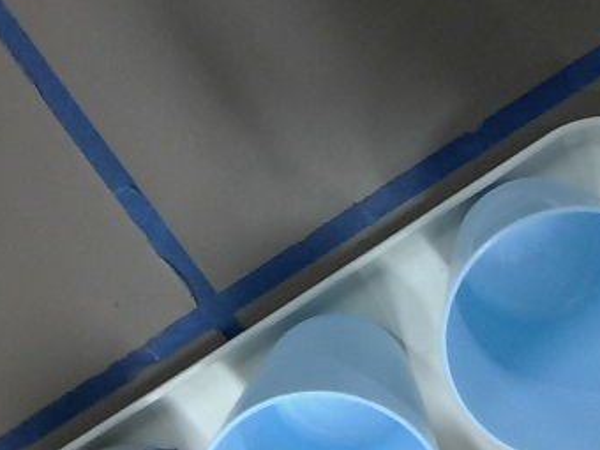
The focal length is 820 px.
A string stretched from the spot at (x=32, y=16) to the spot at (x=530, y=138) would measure 18.6 centimetres.
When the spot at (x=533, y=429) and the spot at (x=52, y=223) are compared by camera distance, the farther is the spot at (x=52, y=223).
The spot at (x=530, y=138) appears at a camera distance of 29.3 centimetres.
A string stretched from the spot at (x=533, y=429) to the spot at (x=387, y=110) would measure 12.1 centimetres.
